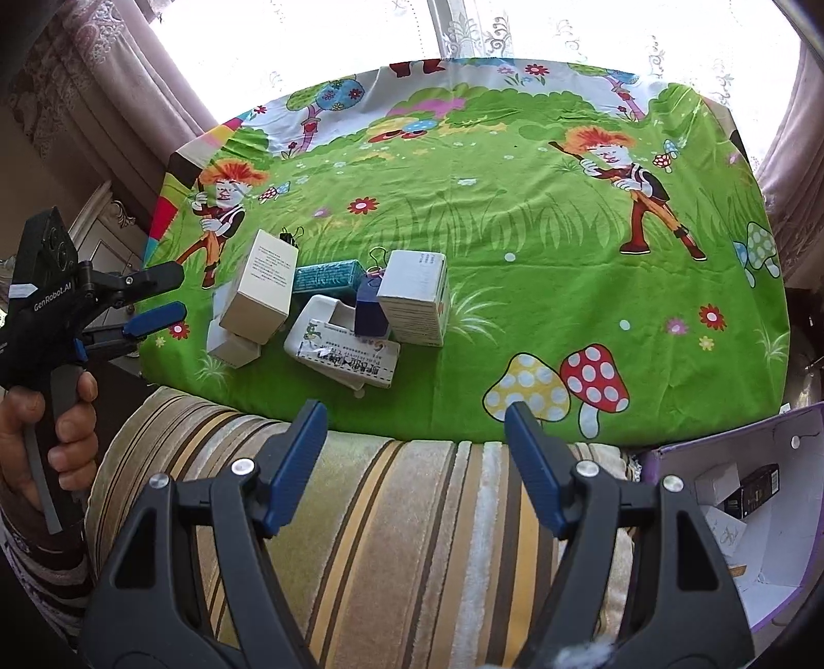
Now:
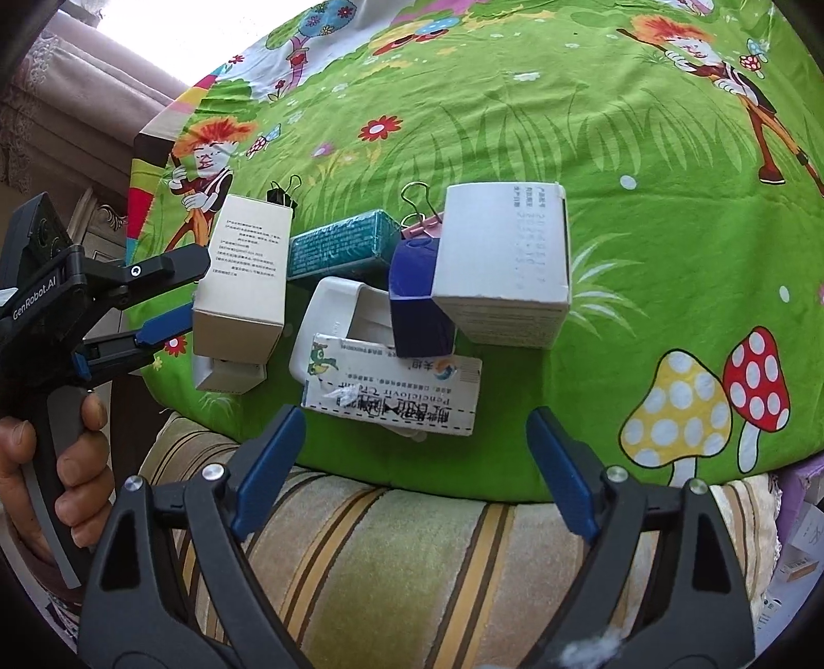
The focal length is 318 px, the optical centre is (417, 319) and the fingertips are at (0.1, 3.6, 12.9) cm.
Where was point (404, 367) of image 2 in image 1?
[357, 341]
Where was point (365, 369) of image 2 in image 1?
[336, 340]
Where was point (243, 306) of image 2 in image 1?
[266, 298]
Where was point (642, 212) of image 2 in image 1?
[514, 275]
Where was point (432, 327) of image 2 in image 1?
[376, 320]
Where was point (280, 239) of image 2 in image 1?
[290, 266]
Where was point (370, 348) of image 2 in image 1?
[340, 329]
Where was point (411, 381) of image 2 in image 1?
[360, 349]
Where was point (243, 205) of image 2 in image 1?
[269, 238]
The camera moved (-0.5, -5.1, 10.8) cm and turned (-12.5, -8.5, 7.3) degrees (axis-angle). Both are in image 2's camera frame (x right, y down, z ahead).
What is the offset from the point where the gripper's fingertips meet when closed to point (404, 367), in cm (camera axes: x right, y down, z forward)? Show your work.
In image 1: (357, 341)
Lens distortion: small
Corrected for the turn = (357, 341) rotated by (12.5, 8.5, -7.3) degrees = (404, 276)
Shift in y = 276 - 367 = -91 px
Pixels from centre = 276 - 319 = -43 px
Depth = (focal length · move down - pixels from centre · move ahead) / shift = (318 · (-5.1) - (-43) · 10.8) / (-91) = (-1621.8 - (-464.4)) / (-91) = -1157.4 / (-91) = 12.7 cm
Right of the camera = (x - centre x) · depth / focal length = (404 - 417) · 12.7 / 318 = -0.5 cm
Down from the camera = (y - centre y) · depth / focal length = (367 - 319) · 12.7 / 318 = 1.9 cm
Offset = (right, down, depth) - fingertips = (-0.5, 1.9, 12.7) - (0.1, 3.6, 12.9) = (-0.6, -1.7, -0.2) cm
If I closed now, would that point be between the fingertips? maybe
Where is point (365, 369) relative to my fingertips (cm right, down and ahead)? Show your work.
In image 1: (336, 340)
Lens distortion: small
Corrected for the turn = (336, 340) rotated by (12.5, 8.5, -7.3) degrees = (383, 278)
Shift in y = 278 - 369 = -91 px
Pixels from centre = 278 - 319 = -41 px
Depth = (focal length · move down - pixels from centre · move ahead) / shift = (318 · (-5.1) - (-41) · 10.8) / (-91) = (-1621.8 - (-442.8)) / (-91) = -1179 / (-91) = 13.0 cm
Right of the camera = (x - centre x) · depth / focal length = (365 - 417) · 13.0 / 318 = -2.1 cm
Down from the camera = (y - centre y) · depth / focal length = (369 - 319) · 13.0 / 318 = 2.0 cm
Offset = (right, down, depth) - fingertips = (-2.1, 2.0, 13.0) - (0.1, 3.6, 12.9) = (-2.2, -1.6, 0.1) cm
If I closed now, would that point be between the fingertips? maybe
